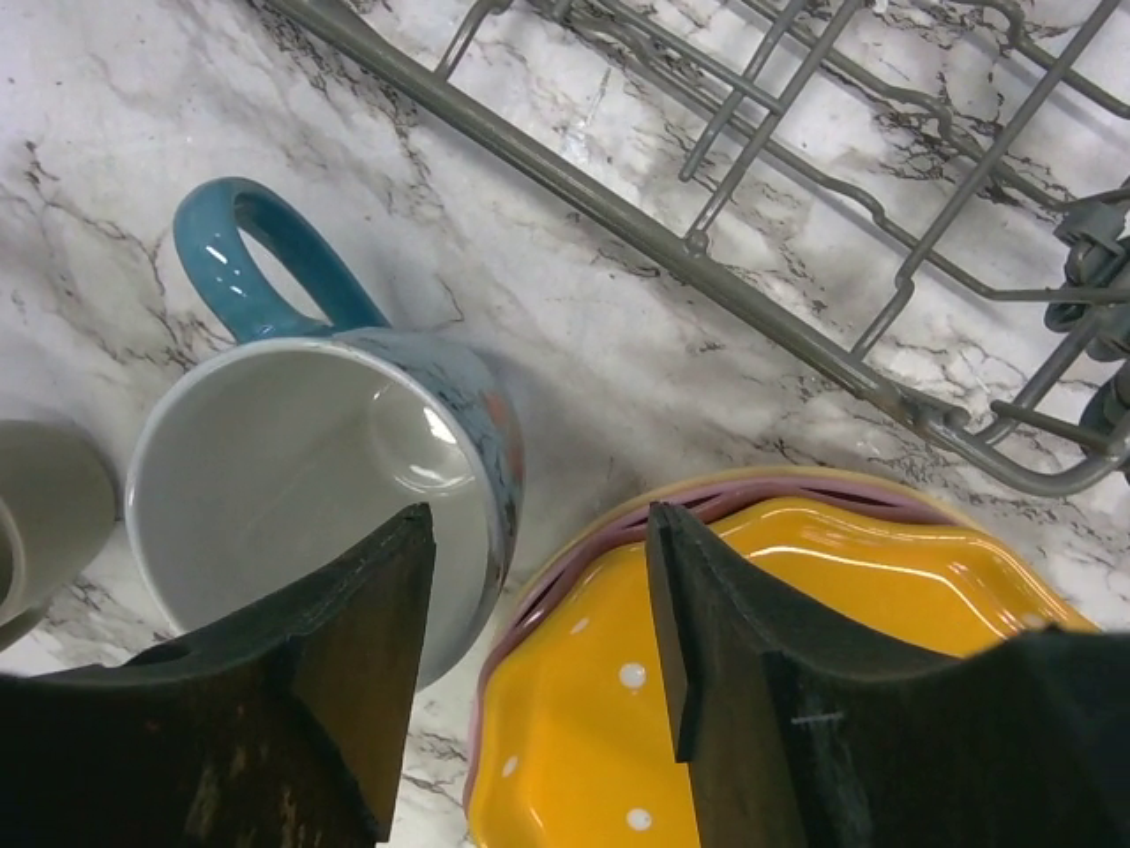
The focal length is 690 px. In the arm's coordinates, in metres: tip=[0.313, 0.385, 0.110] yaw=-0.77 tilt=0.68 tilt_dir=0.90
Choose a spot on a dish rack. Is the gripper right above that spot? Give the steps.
Dish rack: pixel (1088, 308)
Where the gripper would land: (577, 435)
Offset right in the image ≈ 0.128 m
Offset up in the image ≈ 0.042 m
Image right, in the arm's axes = (cos(yaw), sin(yaw)) = (cos(-0.77), sin(-0.77)) = (0.718, -0.696)
Image up, in the arm's axes = (-sin(yaw), cos(yaw)) = (0.696, 0.718)
Move = offset right × image right + offset up × image up = 0.128 × (0.718, -0.696) + 0.042 × (0.696, 0.718) = (0.121, -0.059) m
Target = tip + move = (0.313, 0.385) + (0.121, -0.059) = (0.434, 0.326) m
Distance to move = √(0.121² + (-0.059)²) = 0.135 m
Lined up (within 0.02 m)? 0.135 ≥ 0.02, so no
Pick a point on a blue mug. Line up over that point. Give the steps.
Blue mug: pixel (295, 440)
Where the gripper would land: (577, 435)
Offset right in the image ≈ -0.073 m
Offset up in the image ≈ 0.009 m
Image right, in the arm's axes = (cos(yaw), sin(yaw)) = (cos(-0.77), sin(-0.77)) = (0.718, -0.696)
Image up, in the arm's axes = (-sin(yaw), cos(yaw)) = (0.696, 0.718)
Move = offset right × image right + offset up × image up = -0.073 × (0.718, -0.696) + 0.009 × (0.696, 0.718) = (-0.046, 0.057) m
Target = tip + move = (0.313, 0.385) + (-0.046, 0.057) = (0.267, 0.442) m
Distance to move = √((-0.046)² + 0.057²) = 0.073 m
Lined up before the move (within 0.02 m)? 0.073 ≥ 0.02, so no
